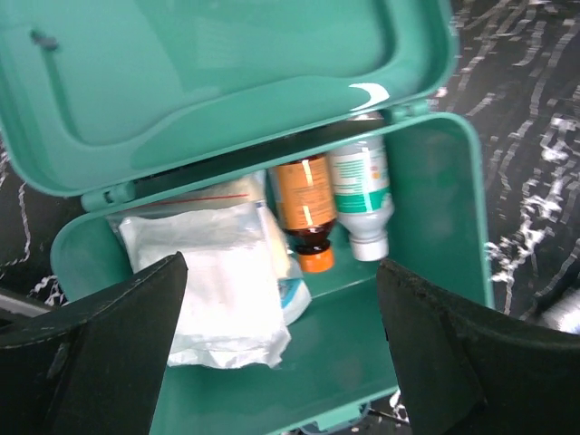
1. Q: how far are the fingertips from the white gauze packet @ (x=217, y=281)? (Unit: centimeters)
roughly 7.6 cm
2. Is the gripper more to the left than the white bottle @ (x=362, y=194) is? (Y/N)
Y
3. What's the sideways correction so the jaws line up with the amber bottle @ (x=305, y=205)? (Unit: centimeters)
right by 1.7 cm
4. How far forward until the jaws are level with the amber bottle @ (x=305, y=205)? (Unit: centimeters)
roughly 9.2 cm
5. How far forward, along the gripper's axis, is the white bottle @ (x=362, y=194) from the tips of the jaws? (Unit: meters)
roughly 0.101 m
